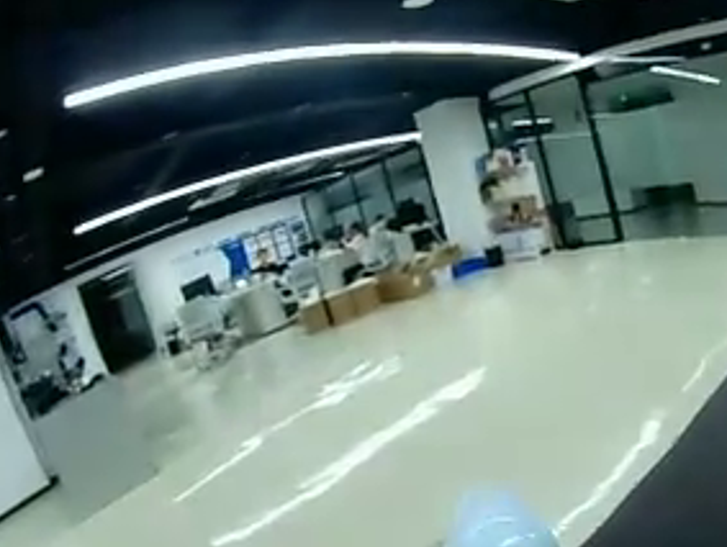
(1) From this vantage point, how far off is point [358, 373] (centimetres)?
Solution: I'd estimate 398.7 centimetres.
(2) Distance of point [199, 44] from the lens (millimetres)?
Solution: 3488 millimetres, roughly.
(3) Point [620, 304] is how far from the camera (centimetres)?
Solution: Maybe 343.1 centimetres.
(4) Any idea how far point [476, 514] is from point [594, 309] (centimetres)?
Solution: About 372.4 centimetres apart.
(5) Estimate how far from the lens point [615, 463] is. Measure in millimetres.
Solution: Estimated at 1654 millimetres.
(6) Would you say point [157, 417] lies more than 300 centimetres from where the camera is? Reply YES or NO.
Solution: YES
